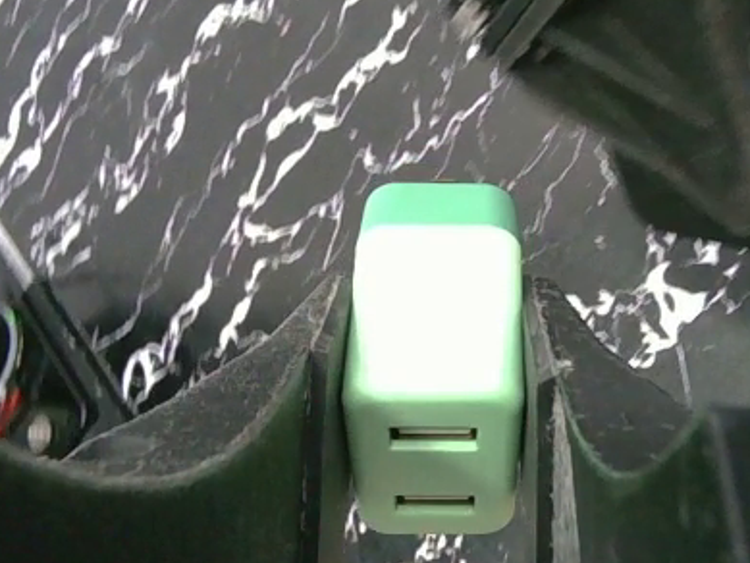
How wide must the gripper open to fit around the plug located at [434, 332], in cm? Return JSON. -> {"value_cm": 2.4}
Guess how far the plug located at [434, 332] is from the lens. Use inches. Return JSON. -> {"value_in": 4.4}
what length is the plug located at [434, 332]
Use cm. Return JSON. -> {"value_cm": 5.2}
